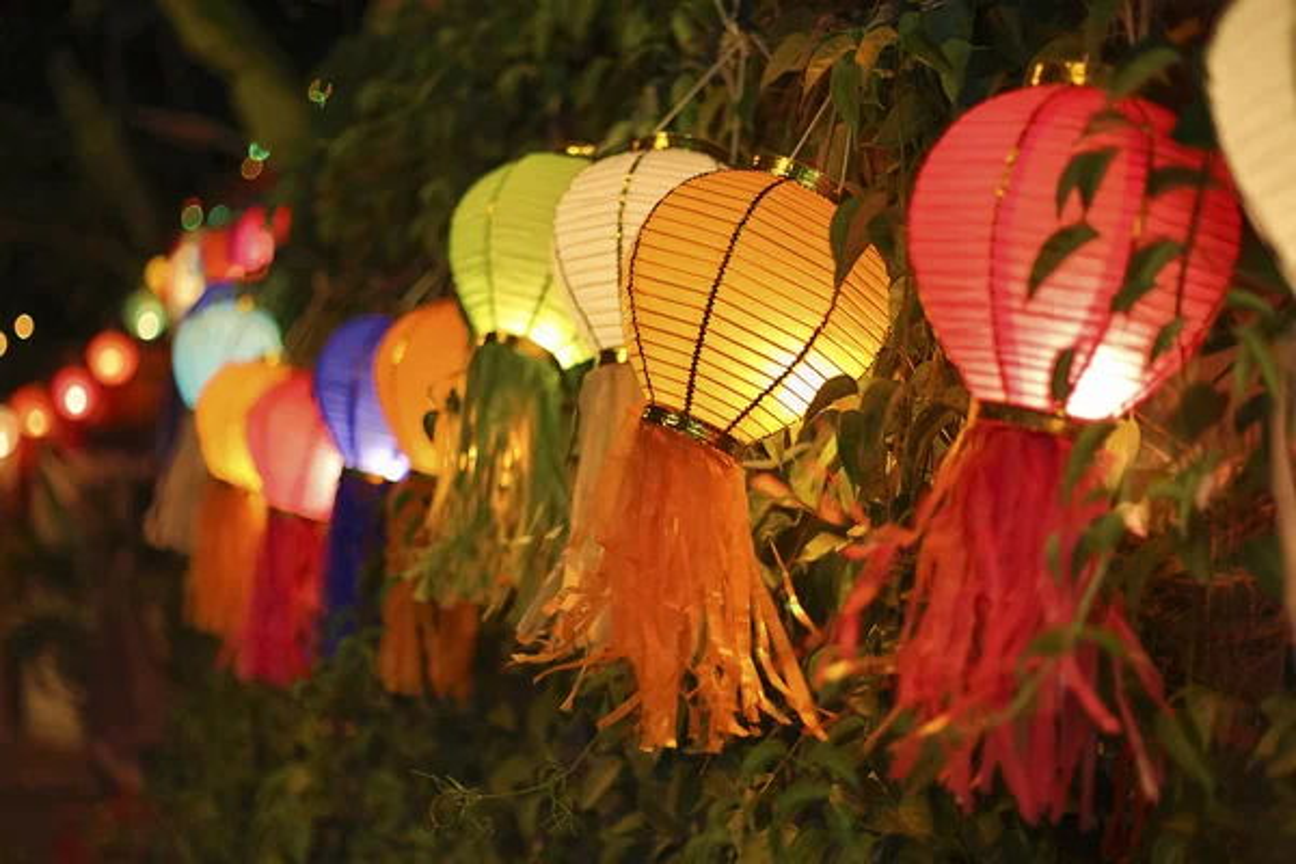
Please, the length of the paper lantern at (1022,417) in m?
0.44

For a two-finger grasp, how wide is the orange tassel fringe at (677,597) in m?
0.18

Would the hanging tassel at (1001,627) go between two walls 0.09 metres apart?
No

